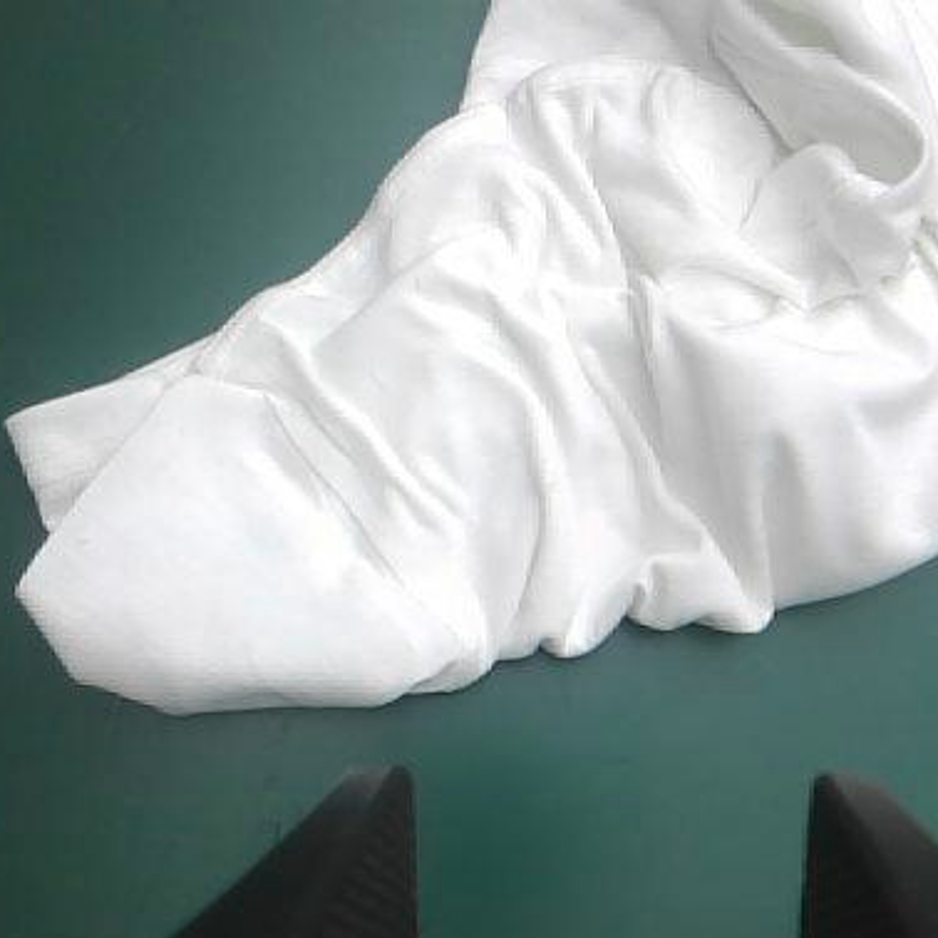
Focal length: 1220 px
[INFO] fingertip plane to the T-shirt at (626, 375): 23.1 cm
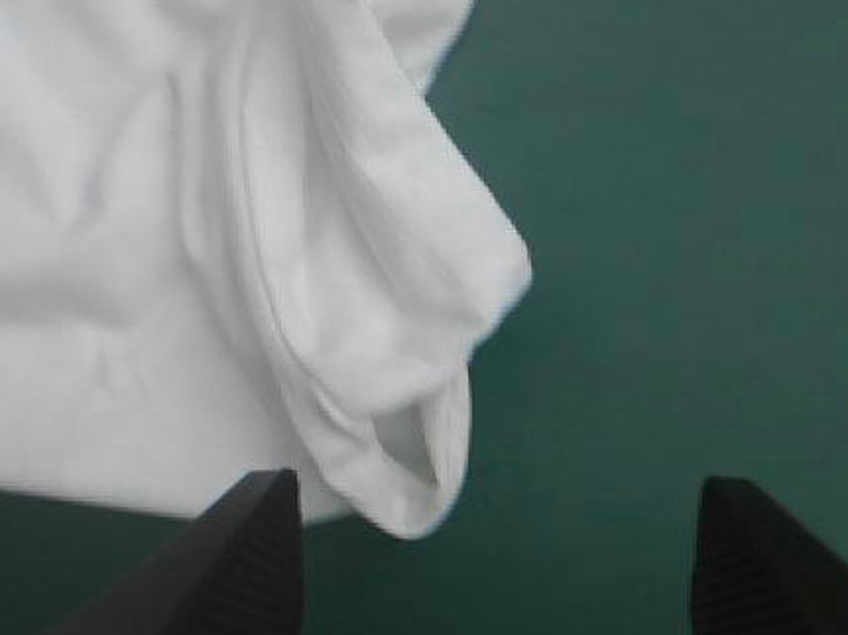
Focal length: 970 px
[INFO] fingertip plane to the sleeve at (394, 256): 14.8 cm
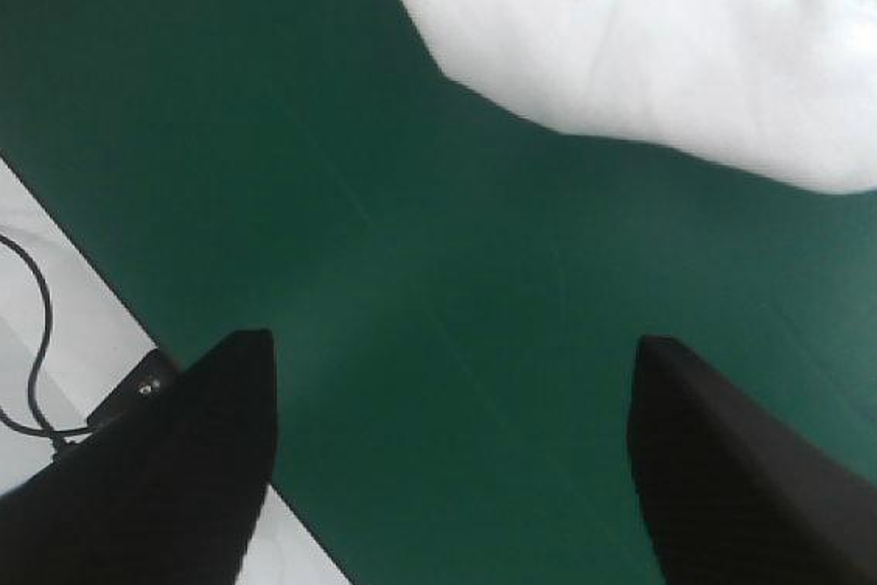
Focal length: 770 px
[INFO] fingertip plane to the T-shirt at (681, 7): 5.3 cm
